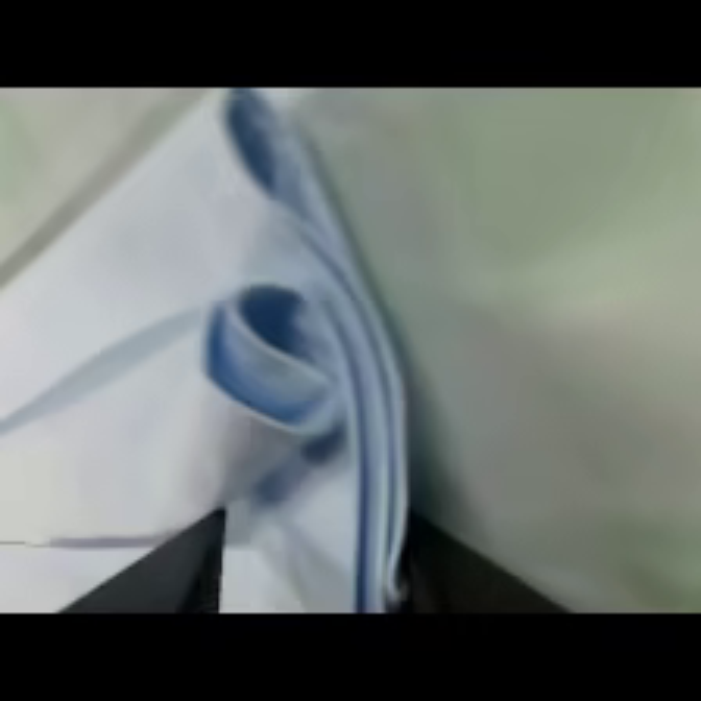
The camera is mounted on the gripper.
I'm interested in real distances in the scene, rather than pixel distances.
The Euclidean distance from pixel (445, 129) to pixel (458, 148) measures 0.004 metres.
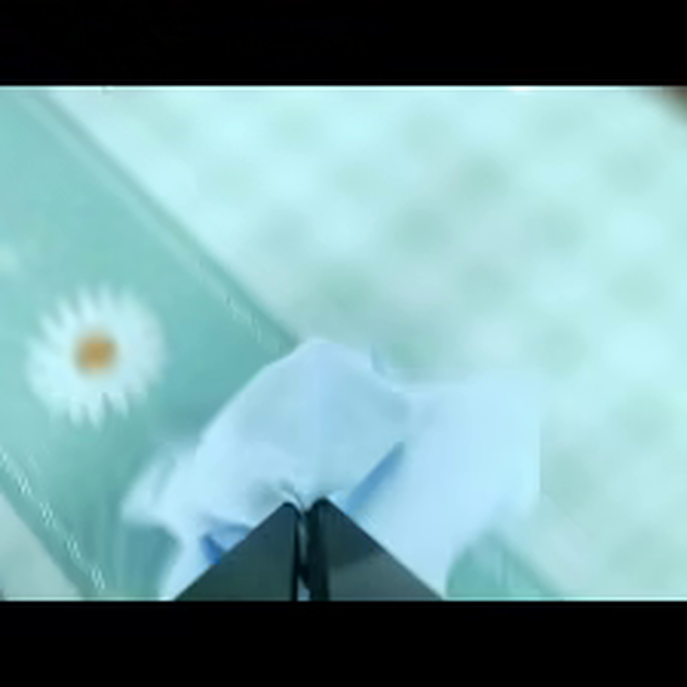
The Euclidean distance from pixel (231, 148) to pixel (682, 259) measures 0.383 metres.
